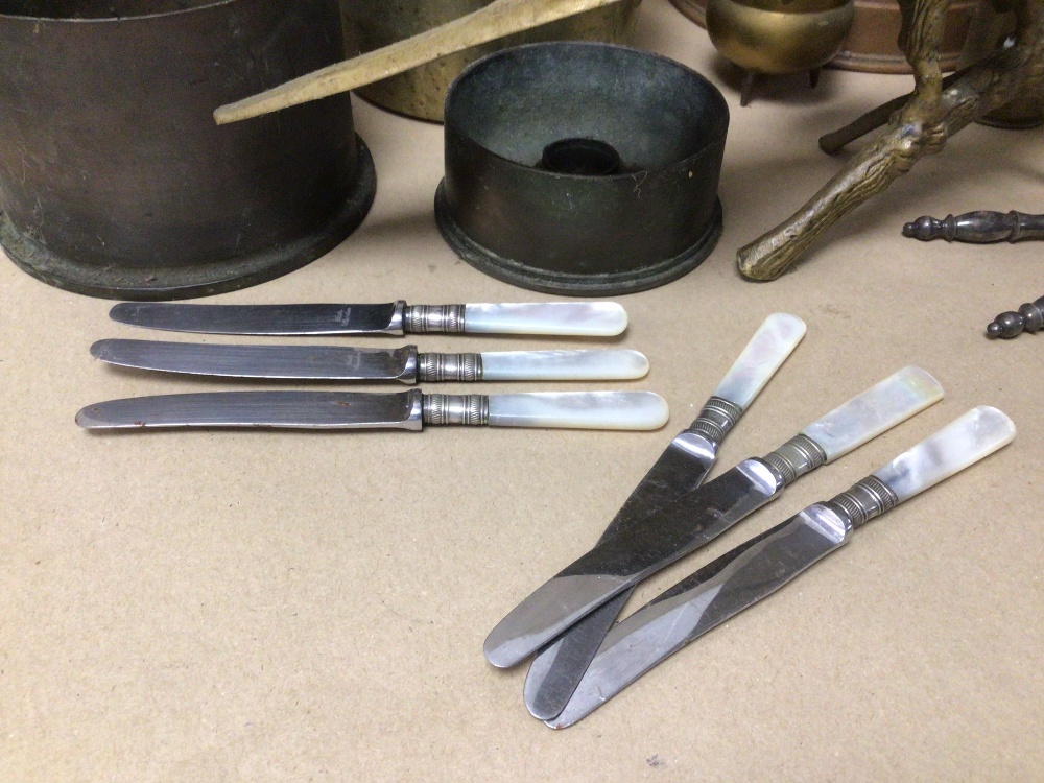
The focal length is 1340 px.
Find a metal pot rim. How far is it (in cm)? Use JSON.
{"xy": [662, 60], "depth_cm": 46.9}
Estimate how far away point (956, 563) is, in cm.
36.9
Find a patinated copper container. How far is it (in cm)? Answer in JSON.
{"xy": [582, 168], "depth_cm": 46.2}
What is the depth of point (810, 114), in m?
0.534
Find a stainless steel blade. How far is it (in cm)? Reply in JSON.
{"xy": [258, 410], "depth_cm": 38.3}
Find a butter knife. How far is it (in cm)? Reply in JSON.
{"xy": [377, 409], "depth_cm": 38.6}
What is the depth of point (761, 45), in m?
0.502
